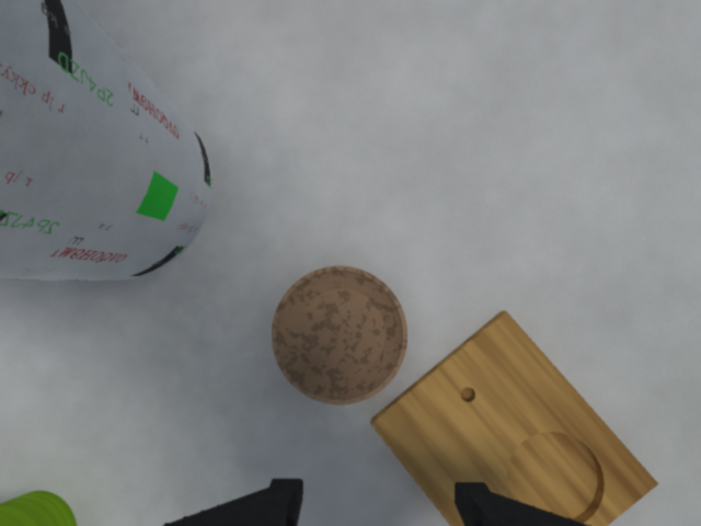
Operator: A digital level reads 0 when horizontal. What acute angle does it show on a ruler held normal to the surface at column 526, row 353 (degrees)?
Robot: 90
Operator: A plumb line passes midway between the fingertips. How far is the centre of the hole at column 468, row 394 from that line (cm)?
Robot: 4
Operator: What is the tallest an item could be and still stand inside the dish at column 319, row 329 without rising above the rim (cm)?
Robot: 1
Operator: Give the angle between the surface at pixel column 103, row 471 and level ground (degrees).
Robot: 0
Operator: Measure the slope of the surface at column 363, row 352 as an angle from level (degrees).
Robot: 0
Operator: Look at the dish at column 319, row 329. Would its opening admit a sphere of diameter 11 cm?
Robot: no
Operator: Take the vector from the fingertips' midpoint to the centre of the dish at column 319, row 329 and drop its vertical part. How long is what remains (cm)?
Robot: 5
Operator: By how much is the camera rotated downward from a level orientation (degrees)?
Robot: 82
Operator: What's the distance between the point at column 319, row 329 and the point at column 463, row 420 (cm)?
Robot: 8
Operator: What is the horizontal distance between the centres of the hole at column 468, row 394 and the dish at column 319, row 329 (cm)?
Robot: 6
